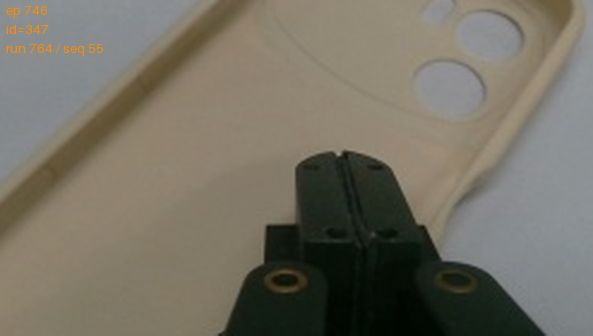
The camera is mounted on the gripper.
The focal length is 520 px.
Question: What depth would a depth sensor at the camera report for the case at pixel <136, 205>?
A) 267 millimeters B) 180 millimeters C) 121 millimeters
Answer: C

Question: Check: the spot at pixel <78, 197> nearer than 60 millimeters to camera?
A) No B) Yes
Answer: A

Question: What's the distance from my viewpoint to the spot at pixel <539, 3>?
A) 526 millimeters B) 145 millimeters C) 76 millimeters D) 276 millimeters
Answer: B

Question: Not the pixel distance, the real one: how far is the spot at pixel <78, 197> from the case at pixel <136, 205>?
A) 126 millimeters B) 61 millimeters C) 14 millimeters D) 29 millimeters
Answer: C

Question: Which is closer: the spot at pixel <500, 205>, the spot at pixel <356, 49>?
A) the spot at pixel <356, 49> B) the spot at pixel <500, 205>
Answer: B

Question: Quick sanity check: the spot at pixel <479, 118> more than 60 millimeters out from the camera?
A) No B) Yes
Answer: B

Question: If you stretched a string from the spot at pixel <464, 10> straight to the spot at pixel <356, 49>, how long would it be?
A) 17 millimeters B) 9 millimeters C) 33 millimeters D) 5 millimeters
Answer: C

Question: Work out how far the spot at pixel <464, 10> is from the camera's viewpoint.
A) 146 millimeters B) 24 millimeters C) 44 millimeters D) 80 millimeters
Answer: A

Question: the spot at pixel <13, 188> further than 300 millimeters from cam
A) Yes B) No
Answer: B

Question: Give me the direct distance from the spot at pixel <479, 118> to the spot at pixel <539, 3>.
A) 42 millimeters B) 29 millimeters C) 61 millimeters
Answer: A

